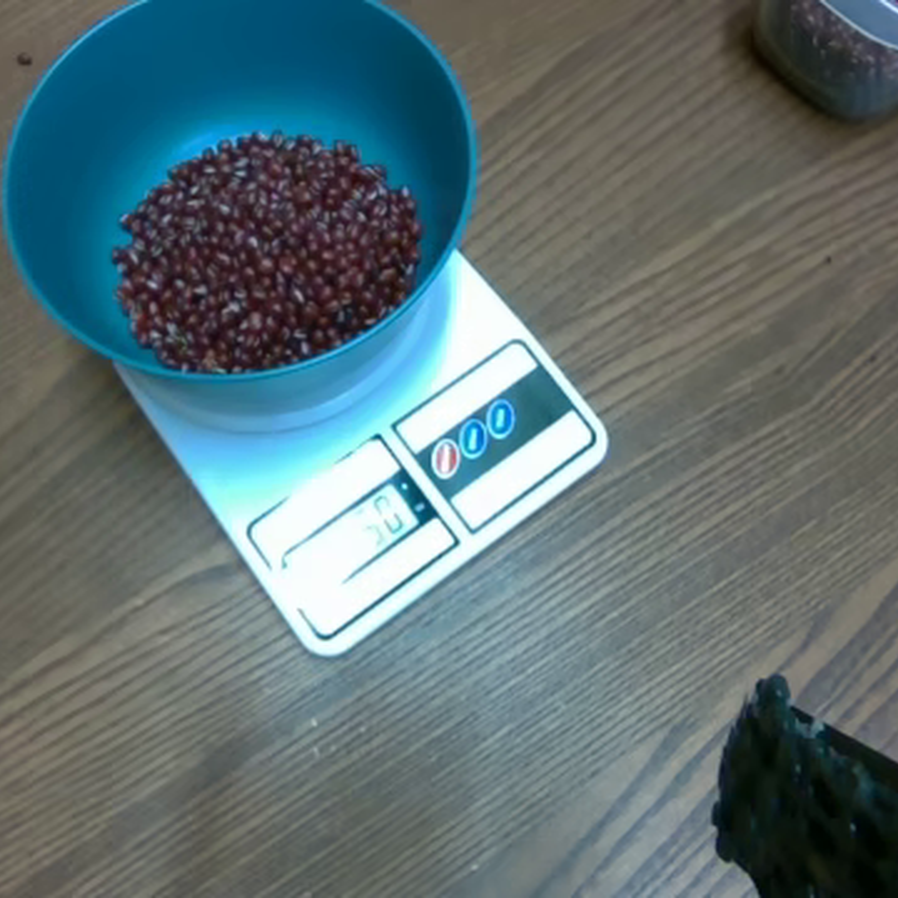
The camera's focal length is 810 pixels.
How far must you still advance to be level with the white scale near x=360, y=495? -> About 21.8 cm, forward only.
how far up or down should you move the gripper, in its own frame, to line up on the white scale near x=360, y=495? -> Move the gripper 8.9 cm down.
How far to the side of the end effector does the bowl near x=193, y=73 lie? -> Roughly 6.7 cm to the left.
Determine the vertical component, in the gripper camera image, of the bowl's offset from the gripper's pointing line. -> Estimate: 6.6 cm up.
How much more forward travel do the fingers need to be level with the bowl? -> The bowl: 29.8 cm.
